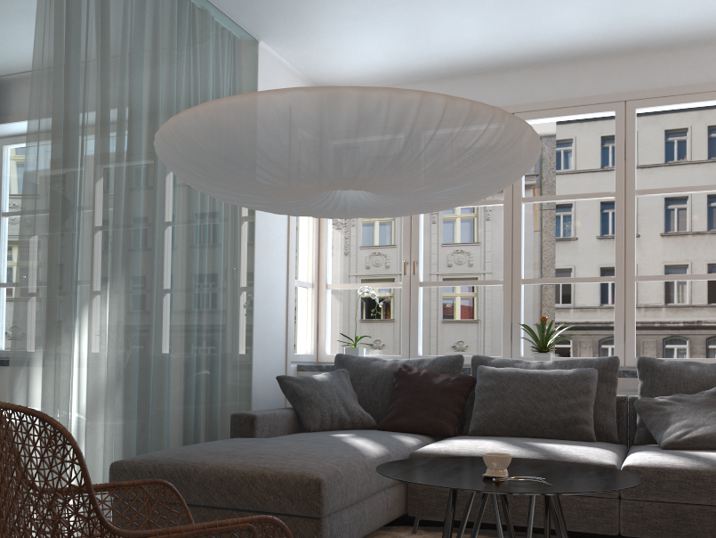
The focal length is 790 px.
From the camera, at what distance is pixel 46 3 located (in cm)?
324

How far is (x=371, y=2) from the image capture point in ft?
14.5

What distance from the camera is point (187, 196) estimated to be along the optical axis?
13.6 feet

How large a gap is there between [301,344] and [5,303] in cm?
3612

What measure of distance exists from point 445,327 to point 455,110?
61048 millimetres

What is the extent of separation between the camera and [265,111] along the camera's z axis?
8.03 ft

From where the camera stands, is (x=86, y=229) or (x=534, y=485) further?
(x=86, y=229)

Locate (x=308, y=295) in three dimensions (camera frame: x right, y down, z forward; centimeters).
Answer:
(-147, 78, 2317)

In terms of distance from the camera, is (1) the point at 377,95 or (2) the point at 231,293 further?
(2) the point at 231,293

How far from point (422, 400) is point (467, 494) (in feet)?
2.90

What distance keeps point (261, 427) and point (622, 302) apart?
2382mm

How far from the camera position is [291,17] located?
462cm

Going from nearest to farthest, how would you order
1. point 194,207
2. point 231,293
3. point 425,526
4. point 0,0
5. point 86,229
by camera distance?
point 0,0
point 86,229
point 425,526
point 194,207
point 231,293

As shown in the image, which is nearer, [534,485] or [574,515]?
[534,485]

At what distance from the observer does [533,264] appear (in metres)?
60.2

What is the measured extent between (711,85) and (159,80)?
10.6ft

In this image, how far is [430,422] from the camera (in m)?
4.29

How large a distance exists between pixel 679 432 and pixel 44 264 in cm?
296

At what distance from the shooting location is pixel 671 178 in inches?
2230

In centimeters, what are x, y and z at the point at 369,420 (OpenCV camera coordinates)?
(7, 87, 447)

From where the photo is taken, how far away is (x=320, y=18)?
15.2ft

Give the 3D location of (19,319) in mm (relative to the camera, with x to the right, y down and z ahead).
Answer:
(-1310, 193, 2995)

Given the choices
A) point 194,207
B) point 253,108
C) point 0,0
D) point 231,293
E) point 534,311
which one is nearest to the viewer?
point 253,108
